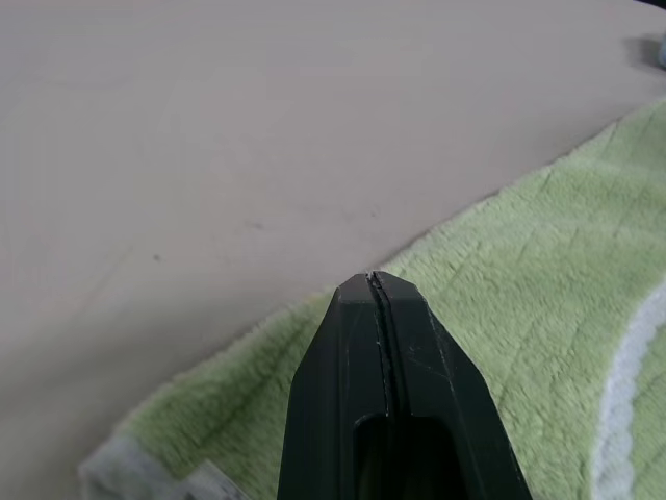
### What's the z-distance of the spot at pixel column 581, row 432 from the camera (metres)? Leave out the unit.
0.098

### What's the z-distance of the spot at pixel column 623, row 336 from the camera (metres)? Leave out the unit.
0.117

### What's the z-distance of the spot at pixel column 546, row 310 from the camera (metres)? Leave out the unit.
0.120

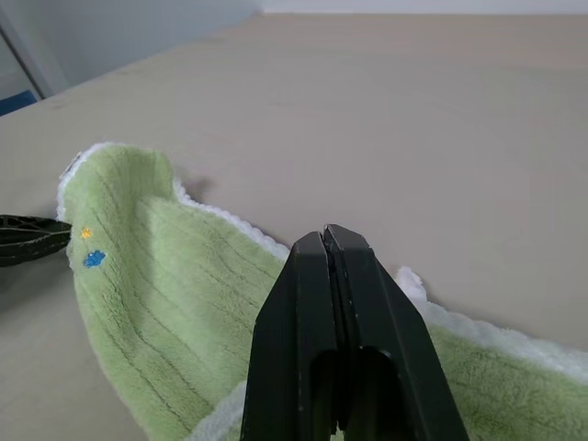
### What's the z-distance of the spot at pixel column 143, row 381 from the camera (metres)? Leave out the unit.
0.144

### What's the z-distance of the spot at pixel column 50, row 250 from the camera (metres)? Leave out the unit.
0.221

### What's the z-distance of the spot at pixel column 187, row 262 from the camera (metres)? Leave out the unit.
0.189

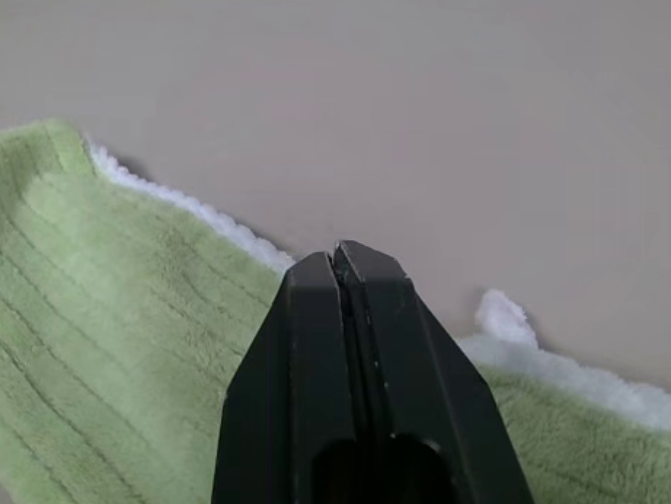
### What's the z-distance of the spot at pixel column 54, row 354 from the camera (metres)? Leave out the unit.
0.167

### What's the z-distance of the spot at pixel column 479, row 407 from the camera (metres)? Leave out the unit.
0.065

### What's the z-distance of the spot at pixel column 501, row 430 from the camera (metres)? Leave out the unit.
0.064

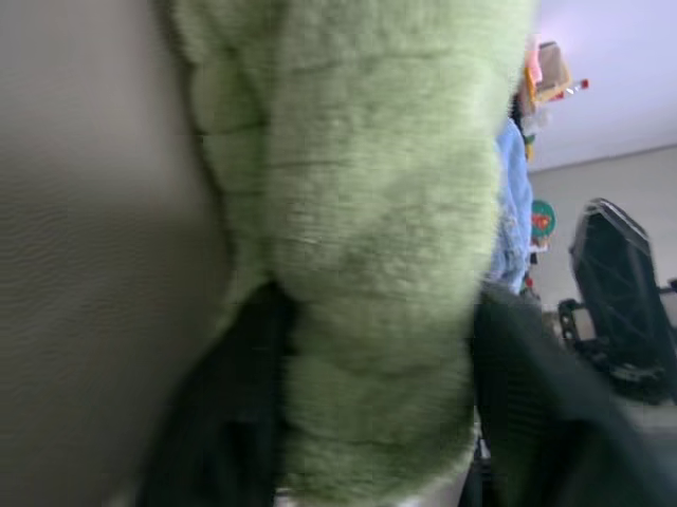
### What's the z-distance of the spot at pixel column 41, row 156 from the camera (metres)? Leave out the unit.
0.064

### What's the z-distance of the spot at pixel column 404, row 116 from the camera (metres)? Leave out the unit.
0.066

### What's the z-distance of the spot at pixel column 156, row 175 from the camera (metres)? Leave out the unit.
0.081

